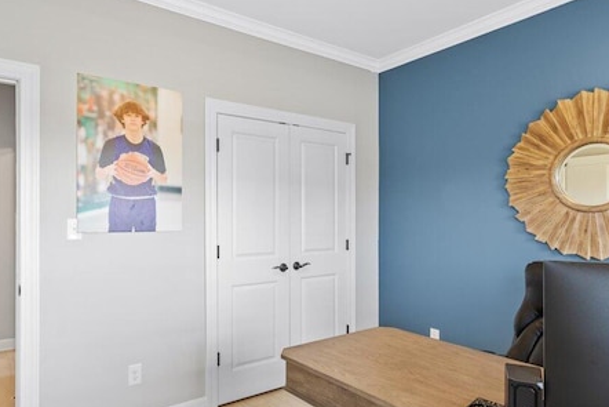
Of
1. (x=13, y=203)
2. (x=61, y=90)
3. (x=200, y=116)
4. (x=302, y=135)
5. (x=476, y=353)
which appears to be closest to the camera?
(x=476, y=353)

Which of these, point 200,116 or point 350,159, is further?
point 350,159

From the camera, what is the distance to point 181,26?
2.79 metres

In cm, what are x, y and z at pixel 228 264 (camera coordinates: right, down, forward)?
(-53, 42, 299)

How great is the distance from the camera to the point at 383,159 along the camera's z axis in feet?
12.7

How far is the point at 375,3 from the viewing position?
2.82 meters

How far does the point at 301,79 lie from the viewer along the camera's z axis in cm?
340

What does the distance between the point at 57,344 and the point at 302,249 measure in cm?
174

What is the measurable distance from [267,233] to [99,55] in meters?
1.58

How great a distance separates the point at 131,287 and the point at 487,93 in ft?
8.86

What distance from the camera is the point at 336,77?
3.64m

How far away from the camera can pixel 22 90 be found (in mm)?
2221

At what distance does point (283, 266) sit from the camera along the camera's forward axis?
10.8 feet

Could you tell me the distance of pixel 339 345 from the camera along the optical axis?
1789mm

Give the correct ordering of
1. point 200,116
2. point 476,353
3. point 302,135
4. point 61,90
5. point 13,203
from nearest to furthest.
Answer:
point 476,353
point 61,90
point 200,116
point 302,135
point 13,203

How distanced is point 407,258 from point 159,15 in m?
2.58

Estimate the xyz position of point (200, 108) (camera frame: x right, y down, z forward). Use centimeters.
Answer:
(-69, -63, 286)

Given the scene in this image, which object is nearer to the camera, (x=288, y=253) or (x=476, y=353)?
(x=476, y=353)

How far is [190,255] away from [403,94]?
221cm

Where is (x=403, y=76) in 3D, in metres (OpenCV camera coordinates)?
(0.84, -1.08, 3.70)

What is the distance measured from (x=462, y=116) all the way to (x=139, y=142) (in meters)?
2.28

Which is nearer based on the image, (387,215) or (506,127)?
(506,127)

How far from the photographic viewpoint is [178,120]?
9.03ft
